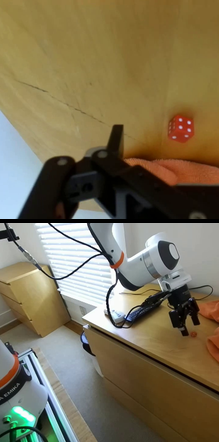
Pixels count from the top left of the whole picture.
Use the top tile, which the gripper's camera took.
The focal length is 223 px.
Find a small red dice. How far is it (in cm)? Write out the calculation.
Position in the image: (180, 129)
Edge pixels: (168, 125), (193, 132)
Size in pixels = √((193 − 168)² + (132 − 125)²) = 26 px
Physical size ≈ 2.1 cm
Depth = focal length × physical size / size in pixels = 223 × 2.1 / 26 = 18.0 cm
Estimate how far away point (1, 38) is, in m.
0.136
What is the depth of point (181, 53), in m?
0.131
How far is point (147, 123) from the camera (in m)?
0.190
